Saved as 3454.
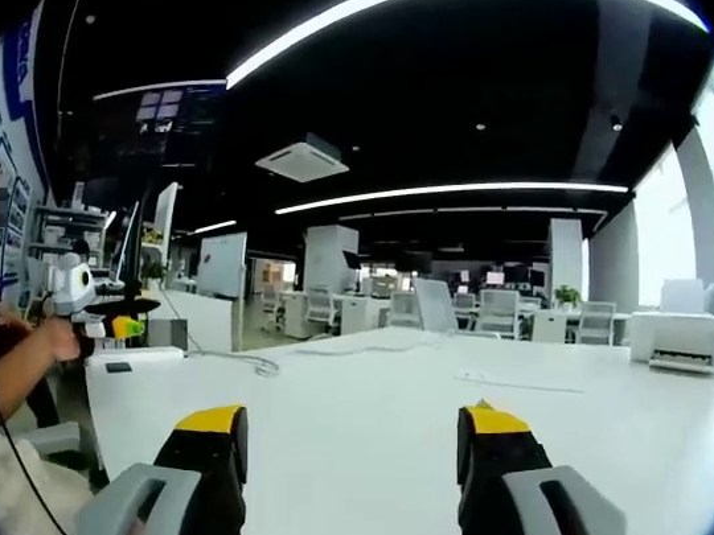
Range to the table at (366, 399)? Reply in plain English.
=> Its depth is about 0.40 m.
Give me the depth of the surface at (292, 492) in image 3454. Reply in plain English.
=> About 0.17 m.
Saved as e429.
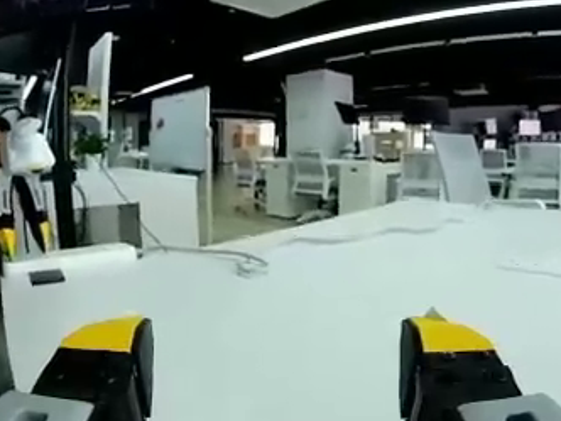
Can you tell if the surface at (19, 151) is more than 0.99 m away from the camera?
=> No.
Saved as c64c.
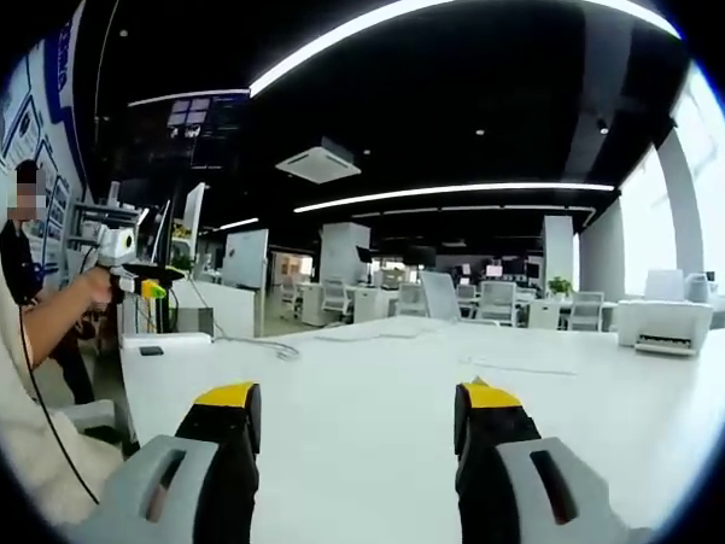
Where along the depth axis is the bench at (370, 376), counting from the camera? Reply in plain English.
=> Approximately 0.43 m.
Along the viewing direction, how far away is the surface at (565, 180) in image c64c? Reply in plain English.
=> Its depth is about 2.94 m.
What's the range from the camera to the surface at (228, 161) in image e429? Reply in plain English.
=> 5.05 m from the camera.
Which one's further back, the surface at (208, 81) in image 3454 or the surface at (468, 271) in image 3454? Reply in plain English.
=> The more distant is the surface at (468, 271) in image 3454.
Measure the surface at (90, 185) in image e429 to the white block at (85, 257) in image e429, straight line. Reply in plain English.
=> Approximately 1.53 m.
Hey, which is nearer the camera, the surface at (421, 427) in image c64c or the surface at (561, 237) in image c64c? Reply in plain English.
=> Pretty sure it's the surface at (421, 427) in image c64c.
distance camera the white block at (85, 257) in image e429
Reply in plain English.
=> Somewhere near 0.49 m.
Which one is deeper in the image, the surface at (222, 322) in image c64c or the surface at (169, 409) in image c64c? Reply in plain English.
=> I think the surface at (222, 322) in image c64c.
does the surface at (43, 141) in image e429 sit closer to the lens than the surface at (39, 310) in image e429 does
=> No.
